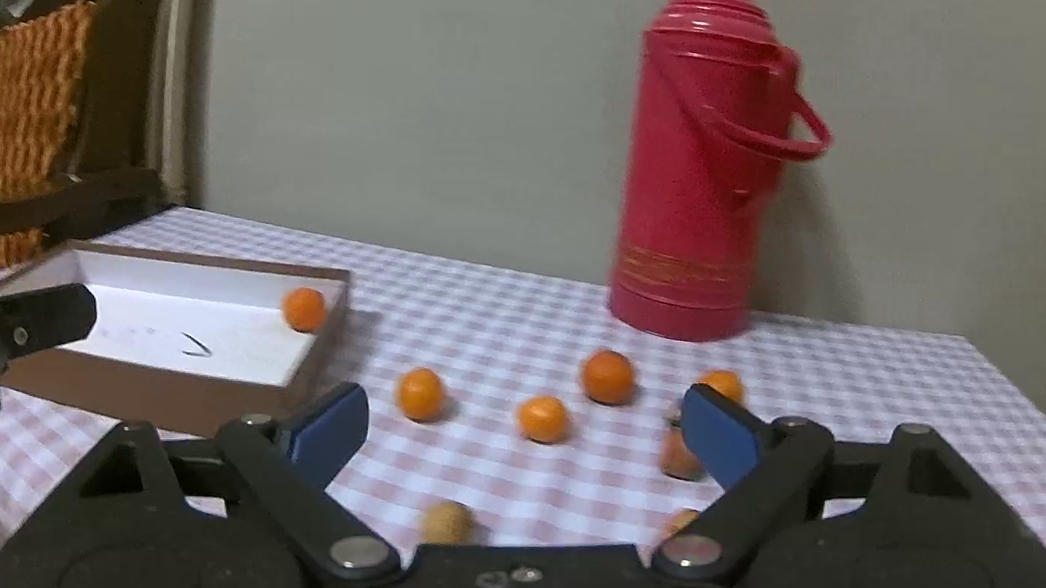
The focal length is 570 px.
What depth would a depth sensor at the camera report for the rough orange fruit seen at (x=421, y=390) in inches? Round it.
=> ~14 inches
I want to know how far the round orange seen at (x=606, y=377) is from the camera. (in inches) Round it.
=> ~15 inches
